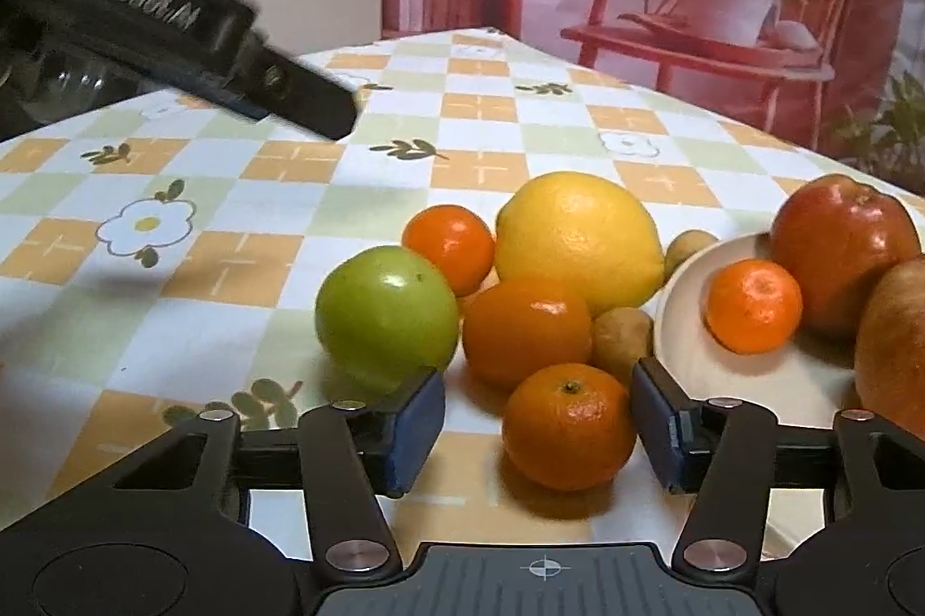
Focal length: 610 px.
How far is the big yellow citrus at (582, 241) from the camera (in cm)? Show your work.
Actual size ≈ 6.4 cm
Opposite edges: (499, 210), (664, 272)
Size in pixels = √((664 - 499)² + (272 - 210)²) = 176 px
Depth = focal length × actual size / size in pixels = 610 × 6.4 / 176 = 22.2 cm
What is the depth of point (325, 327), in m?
0.174
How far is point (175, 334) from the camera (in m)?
0.198
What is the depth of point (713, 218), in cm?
32.0
